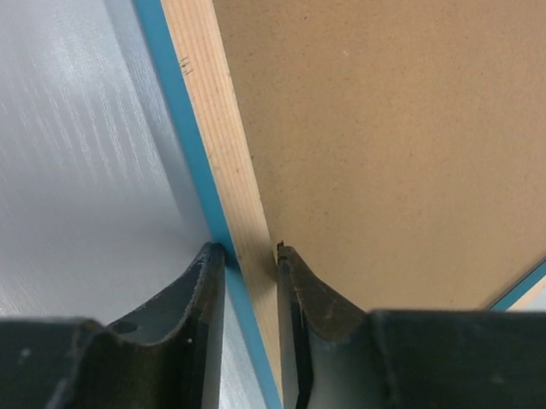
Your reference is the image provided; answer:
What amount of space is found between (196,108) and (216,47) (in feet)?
0.057

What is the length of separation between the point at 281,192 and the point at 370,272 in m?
0.079

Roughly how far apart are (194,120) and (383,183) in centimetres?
10.3

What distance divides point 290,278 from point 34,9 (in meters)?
0.095

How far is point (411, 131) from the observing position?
18.1 centimetres

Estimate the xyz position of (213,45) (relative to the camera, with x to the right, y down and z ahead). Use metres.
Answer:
(-0.016, -0.043, 0.106)

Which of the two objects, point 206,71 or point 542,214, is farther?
point 542,214

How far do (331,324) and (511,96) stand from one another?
0.687 ft

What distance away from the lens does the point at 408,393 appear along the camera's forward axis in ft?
0.114

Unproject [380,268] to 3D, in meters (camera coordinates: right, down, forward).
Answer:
(0.055, 0.033, 0.203)

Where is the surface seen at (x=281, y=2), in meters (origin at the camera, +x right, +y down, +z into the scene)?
(0.003, -0.064, 0.124)

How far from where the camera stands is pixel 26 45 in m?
0.096

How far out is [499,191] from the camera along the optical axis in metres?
0.251

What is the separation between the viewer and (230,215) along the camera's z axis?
0.417ft

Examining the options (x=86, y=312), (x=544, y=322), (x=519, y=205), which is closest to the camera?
(x=544, y=322)

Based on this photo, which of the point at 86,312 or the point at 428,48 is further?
the point at 428,48

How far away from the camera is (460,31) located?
17.8cm

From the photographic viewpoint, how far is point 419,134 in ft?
0.607

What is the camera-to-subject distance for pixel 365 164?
0.559 feet

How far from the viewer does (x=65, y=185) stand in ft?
0.367

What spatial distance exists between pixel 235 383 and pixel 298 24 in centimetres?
15.4

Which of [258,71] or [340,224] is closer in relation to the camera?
[258,71]

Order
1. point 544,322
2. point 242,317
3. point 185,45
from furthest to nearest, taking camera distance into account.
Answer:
point 242,317 → point 185,45 → point 544,322
